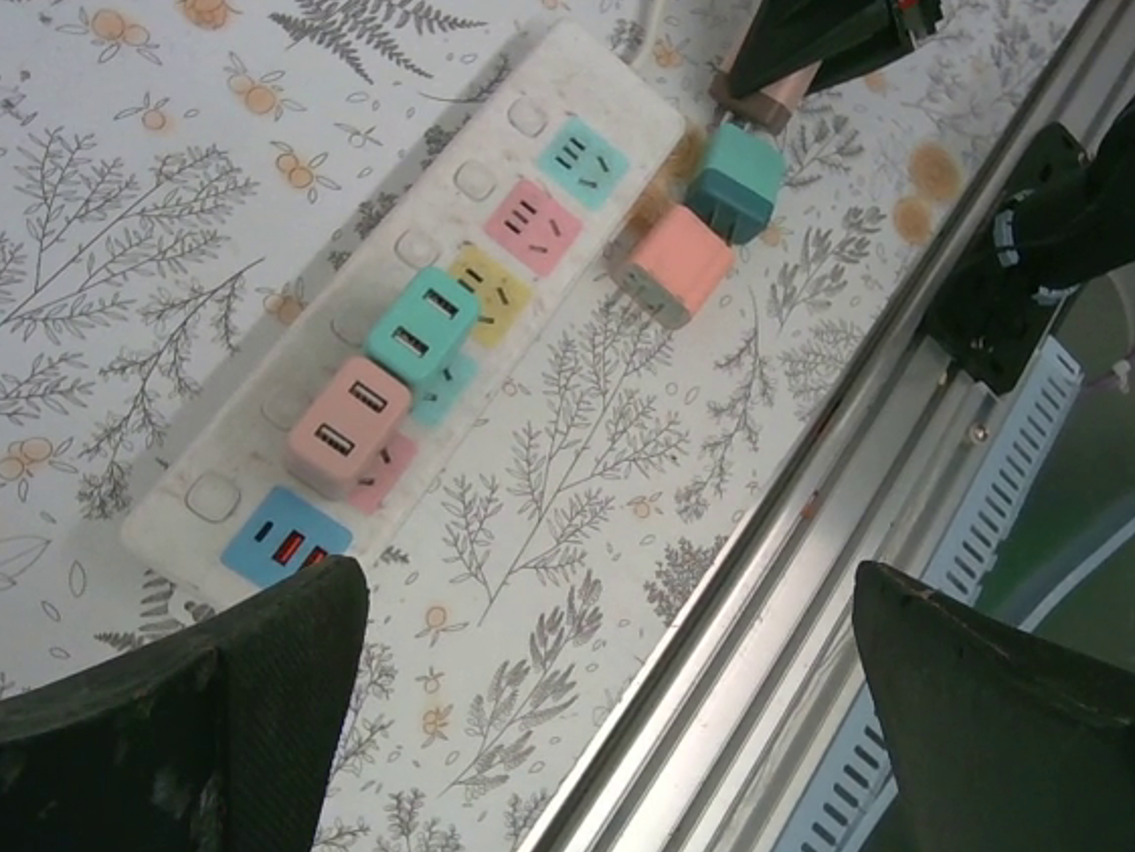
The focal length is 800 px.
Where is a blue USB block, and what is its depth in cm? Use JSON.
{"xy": [735, 189], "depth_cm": 39.1}
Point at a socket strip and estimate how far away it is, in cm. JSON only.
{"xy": [569, 90], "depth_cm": 36.0}
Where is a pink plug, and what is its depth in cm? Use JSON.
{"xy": [680, 262], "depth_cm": 37.2}
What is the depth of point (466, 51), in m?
0.378
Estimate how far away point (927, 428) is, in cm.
44.9
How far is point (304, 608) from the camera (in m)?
0.120
